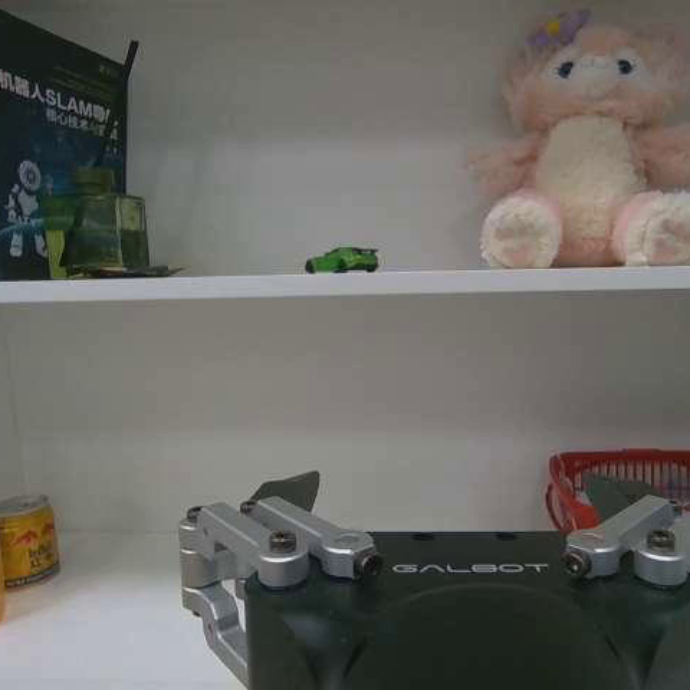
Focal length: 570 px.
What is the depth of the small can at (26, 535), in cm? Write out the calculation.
True size ~ 9.9 cm
Edge pixels: (21, 496), (34, 583)
Apparent size = sqrt((34 - 21)**2 + (583 - 496)**2) = 88 px
Distance from the camera = focal length * true size / apparent size = 570 * 9.9 / 88 = 64.1 cm
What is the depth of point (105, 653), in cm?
52.1
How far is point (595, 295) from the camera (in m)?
0.691
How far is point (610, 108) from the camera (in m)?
0.551
